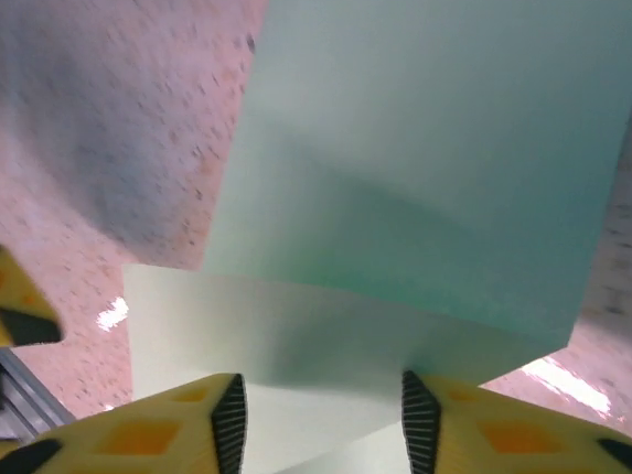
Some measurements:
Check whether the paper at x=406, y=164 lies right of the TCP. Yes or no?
yes
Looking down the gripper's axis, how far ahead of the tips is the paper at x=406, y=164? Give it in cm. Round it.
around 5 centimetres
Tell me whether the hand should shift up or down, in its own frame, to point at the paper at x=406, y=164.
up
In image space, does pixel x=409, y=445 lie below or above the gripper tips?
below
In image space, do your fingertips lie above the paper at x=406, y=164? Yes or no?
no
